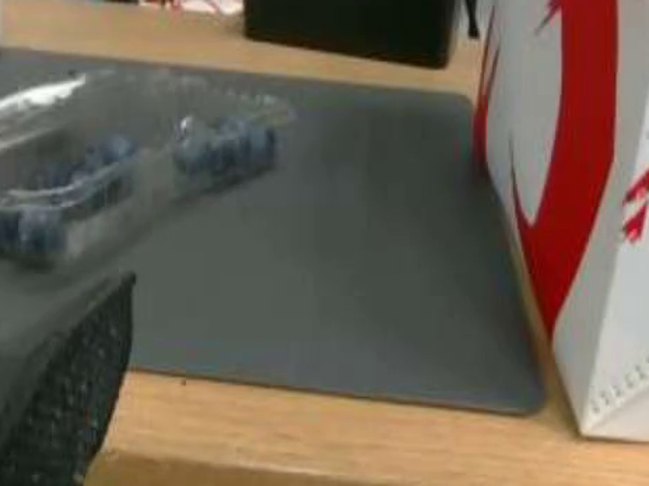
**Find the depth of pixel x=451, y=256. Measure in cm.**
37.4 centimeters

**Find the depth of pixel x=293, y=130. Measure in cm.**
52.9 centimeters

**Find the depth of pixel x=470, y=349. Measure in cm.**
30.0 centimeters

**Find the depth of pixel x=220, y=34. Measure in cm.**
76.7 centimeters

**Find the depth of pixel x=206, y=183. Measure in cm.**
43.6 centimeters

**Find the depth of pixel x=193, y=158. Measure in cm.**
43.1 centimeters

